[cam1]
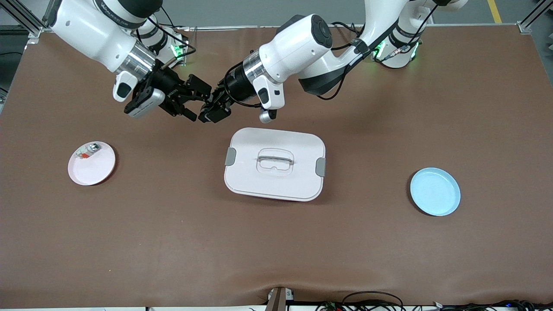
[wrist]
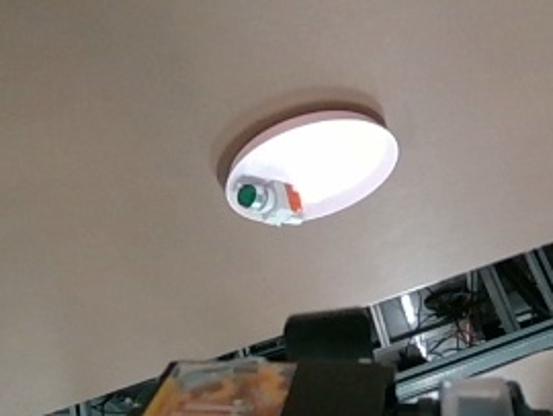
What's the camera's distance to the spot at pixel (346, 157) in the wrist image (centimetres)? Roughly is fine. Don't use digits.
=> eighty-one centimetres
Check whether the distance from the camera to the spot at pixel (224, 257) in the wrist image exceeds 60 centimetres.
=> yes
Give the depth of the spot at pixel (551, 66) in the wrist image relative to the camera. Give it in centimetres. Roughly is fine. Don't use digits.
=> seventy-nine centimetres
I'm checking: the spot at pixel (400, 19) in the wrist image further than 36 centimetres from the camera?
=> yes
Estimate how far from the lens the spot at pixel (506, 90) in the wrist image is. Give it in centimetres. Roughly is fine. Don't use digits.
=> eighty centimetres
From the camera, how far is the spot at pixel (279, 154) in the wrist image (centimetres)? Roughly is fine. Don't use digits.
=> seventy-eight centimetres
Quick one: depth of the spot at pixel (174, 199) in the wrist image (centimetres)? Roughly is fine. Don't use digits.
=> eighty-three centimetres
